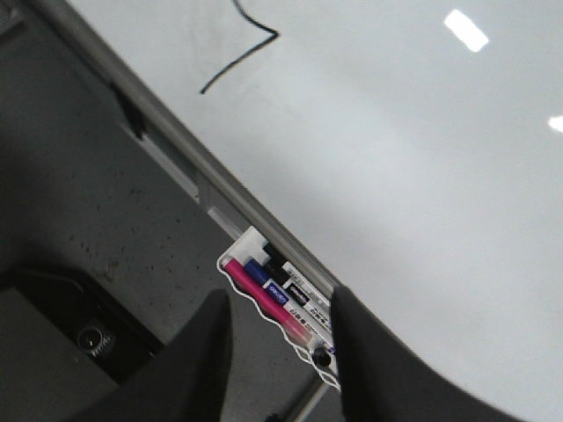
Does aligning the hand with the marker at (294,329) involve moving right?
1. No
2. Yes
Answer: 2
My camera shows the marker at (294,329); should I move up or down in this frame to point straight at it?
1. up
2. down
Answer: 2
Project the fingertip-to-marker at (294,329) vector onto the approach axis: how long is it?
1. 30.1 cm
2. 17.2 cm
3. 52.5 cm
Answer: 1
